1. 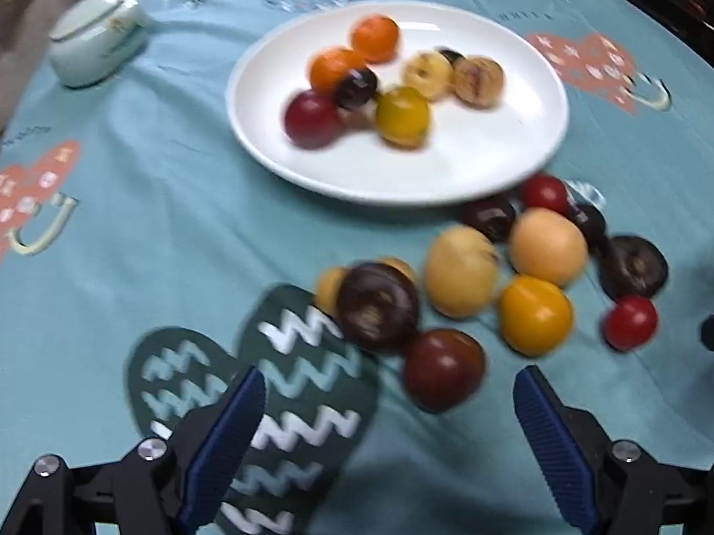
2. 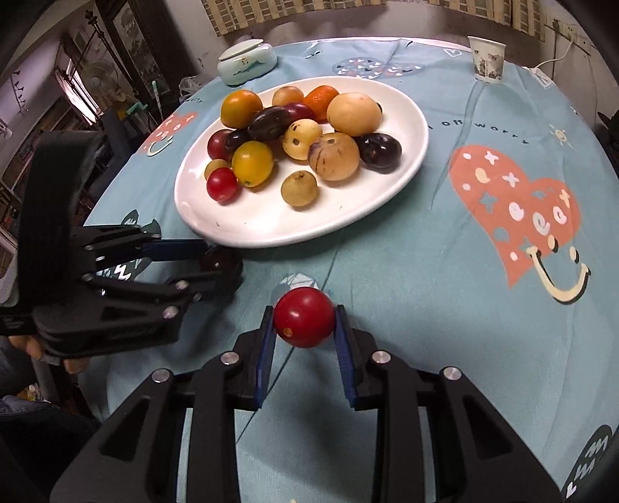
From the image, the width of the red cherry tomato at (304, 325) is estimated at 2.9 cm.
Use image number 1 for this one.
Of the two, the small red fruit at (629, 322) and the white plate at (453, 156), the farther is the white plate.
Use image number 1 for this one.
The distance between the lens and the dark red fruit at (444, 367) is 16.6 cm.
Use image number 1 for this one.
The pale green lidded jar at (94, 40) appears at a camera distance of 29.8 cm.
